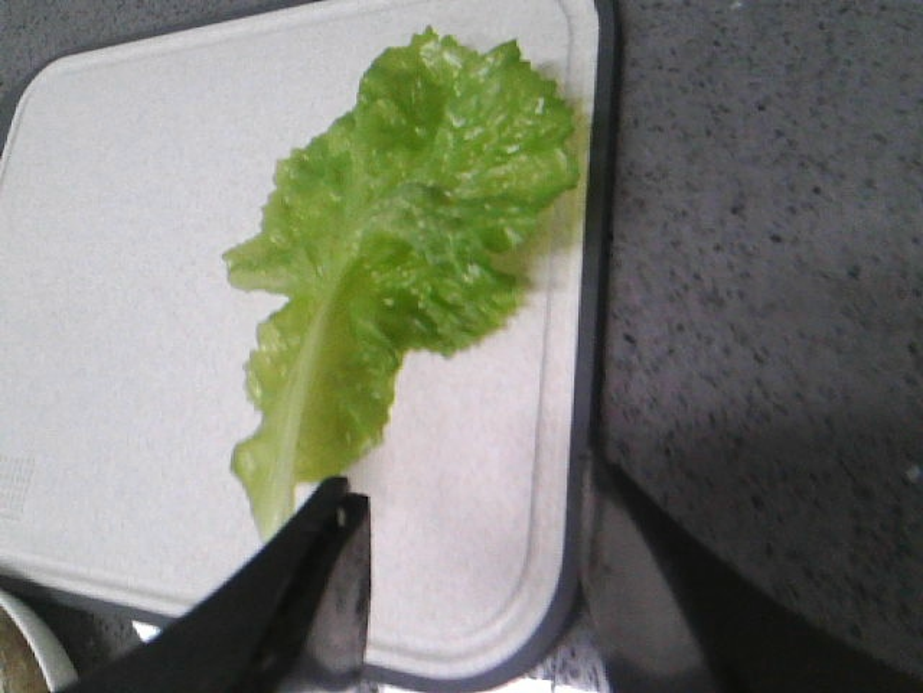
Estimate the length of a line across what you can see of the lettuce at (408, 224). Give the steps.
Actual size: about 14.0 cm
Opposite edges: (249, 396), (544, 78)
Apparent size = sqrt((544 - 249)^2 + (396 - 78)^2) = 434 px
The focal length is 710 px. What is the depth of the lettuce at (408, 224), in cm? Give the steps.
Depth = focal length * actual size / apparent size = 710 * 14.0 / 434 = 22.9 cm
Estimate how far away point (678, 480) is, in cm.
19.7
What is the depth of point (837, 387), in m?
0.189
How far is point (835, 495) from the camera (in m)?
0.182
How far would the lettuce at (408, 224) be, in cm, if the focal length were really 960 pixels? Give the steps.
Depth = focal length * actual size / apparent size = 960 * 14.0 / 434 = 31.0 cm
